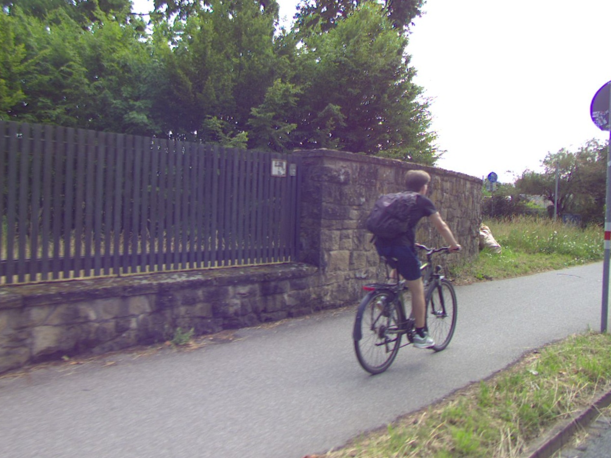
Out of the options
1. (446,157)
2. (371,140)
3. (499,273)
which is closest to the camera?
(499,273)

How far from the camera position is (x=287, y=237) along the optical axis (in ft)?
20.0

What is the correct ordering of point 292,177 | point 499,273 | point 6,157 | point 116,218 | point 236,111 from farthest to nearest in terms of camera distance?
point 236,111
point 499,273
point 292,177
point 116,218
point 6,157

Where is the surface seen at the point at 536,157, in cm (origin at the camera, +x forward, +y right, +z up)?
(2873, 1273, 386)

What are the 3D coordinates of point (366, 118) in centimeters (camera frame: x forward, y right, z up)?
(2031, 245, 438)

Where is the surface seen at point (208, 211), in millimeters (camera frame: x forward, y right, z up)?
(5222, -1071, 180)

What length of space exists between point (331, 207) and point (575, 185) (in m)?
23.5

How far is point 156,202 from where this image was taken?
4.76 metres

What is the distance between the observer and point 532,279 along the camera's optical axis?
9932 mm

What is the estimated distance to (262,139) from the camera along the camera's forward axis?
14.8 metres

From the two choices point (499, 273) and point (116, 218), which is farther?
point (499, 273)

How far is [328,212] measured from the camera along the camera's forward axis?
246 inches

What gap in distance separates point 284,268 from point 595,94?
4.22 metres

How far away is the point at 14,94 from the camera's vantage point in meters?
13.6

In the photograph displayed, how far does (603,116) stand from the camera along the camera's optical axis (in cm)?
617

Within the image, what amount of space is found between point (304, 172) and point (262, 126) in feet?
30.4

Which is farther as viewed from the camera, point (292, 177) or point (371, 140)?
point (371, 140)

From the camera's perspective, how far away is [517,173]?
91.8 feet

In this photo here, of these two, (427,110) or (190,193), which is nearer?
(190,193)

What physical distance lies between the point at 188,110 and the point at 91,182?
11.1 m

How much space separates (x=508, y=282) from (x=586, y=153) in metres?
20.4

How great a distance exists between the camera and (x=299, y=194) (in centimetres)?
620

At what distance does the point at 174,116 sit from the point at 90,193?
39.0ft
